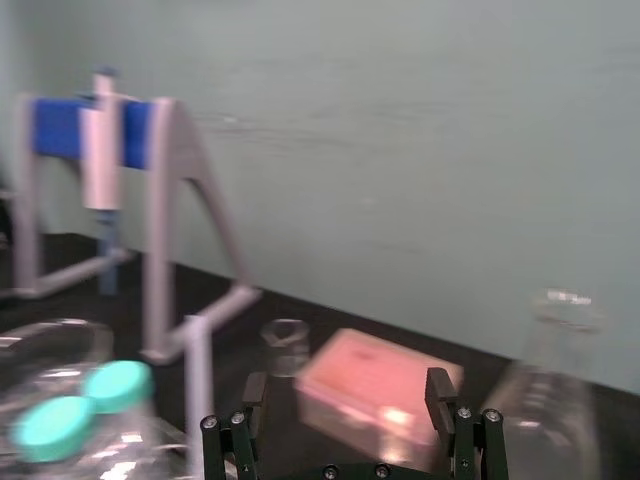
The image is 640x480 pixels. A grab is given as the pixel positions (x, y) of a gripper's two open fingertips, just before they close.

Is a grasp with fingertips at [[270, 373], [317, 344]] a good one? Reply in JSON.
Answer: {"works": true}

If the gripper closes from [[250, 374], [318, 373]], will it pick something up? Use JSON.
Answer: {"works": false, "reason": "slips"}

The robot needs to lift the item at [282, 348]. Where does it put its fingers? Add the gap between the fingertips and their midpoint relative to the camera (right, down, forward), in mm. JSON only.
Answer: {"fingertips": [[258, 357], [314, 350]], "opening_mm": 59, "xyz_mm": [-40, 114, 419]}

